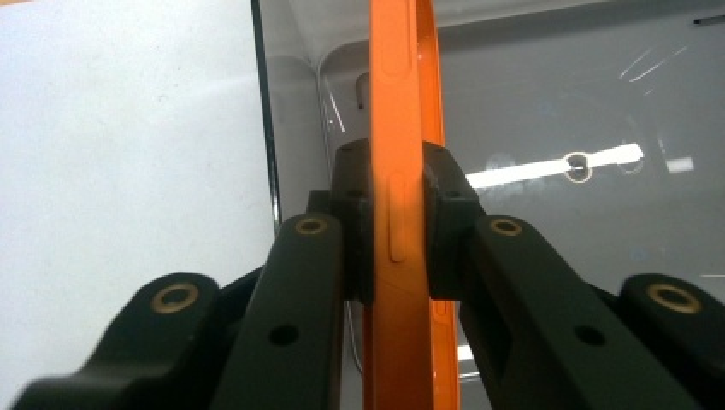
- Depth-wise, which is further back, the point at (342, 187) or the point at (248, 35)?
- The point at (248, 35).
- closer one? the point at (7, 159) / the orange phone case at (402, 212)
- The orange phone case at (402, 212).
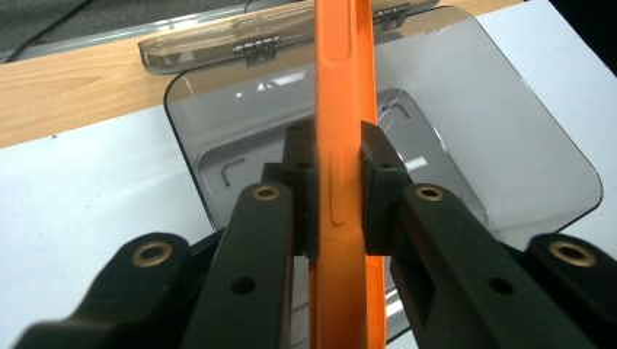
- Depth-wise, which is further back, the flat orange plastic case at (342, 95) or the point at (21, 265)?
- The point at (21, 265).
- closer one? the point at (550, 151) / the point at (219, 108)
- The point at (550, 151).
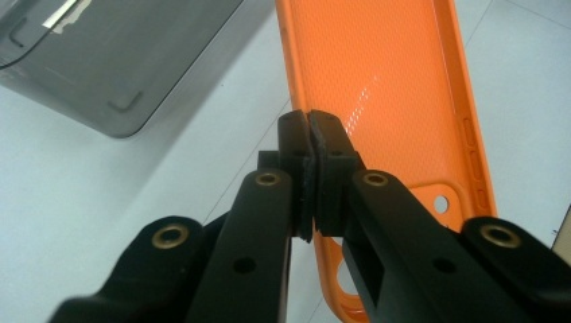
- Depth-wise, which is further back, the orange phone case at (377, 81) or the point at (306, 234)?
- The orange phone case at (377, 81).
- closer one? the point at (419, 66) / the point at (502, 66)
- The point at (419, 66).
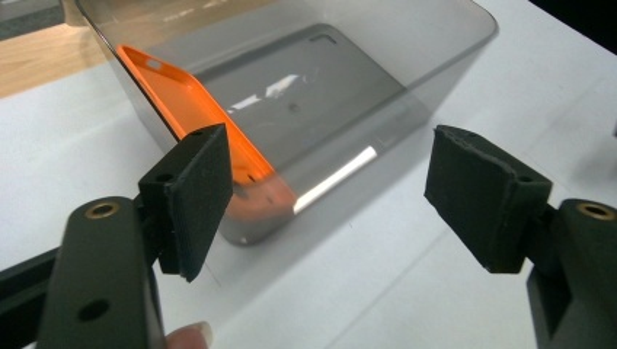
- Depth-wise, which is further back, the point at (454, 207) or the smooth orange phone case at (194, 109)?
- The smooth orange phone case at (194, 109).
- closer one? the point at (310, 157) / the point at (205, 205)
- The point at (205, 205).
